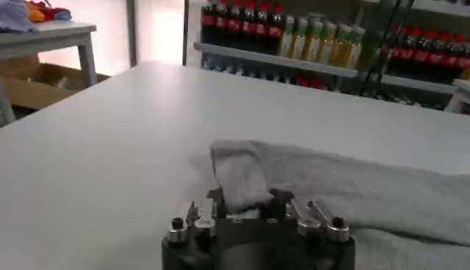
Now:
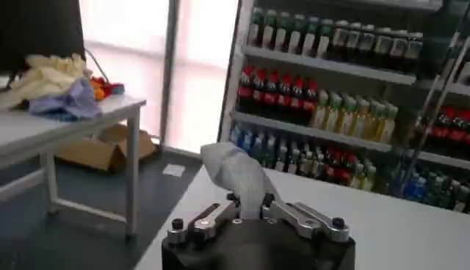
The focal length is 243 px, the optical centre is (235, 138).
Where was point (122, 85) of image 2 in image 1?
[67, 10]
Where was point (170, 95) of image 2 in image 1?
[137, 36]
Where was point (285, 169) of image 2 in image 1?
hidden
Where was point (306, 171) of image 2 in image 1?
hidden
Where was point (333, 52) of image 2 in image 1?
out of view
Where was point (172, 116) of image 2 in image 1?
[142, 59]
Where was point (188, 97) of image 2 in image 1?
[156, 38]
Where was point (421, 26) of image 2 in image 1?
out of view
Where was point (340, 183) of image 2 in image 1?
hidden
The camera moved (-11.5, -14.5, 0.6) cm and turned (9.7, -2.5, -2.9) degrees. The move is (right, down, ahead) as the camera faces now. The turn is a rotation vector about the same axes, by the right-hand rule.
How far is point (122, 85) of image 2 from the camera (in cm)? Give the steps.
Match in image 1: (67, 10)
Lens distortion: small
With the camera's turn undone = (67, 10) rotated by (-9.7, 2.5, 2.9) degrees = (98, 54)
Parallax in y = 54 - 85 = -31 px
Pixels from centre = 54 - 138 = -84 px
Depth = (focal length * move down - pixels from centre * move ahead) / parallax = (243 * (-14.5) - (-84) * 0.6) / (-31) = (-3523.5 - (-50.4)) / (-31) = -3473.1 / (-31) = 112.0 cm
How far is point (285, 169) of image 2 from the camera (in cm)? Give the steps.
Match in image 1: hidden, so can't triangulate
Depth ≈ 142.8 cm
